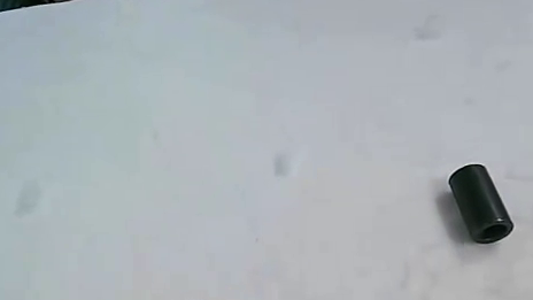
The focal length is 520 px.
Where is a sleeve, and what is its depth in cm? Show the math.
Location: (480, 205)
Edge pixels: (461, 168), (497, 241)
Apparent span = √((497 − 461)² + (241 − 168)²) = 81 px
Real span ≈ 3.8 cm
Distance from the camera = focal length × real span ÷ apparent span = 520 × 3.8 ÷ 81 = 24.4 cm
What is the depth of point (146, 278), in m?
0.254
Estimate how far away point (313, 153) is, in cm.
28.3
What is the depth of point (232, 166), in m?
0.288
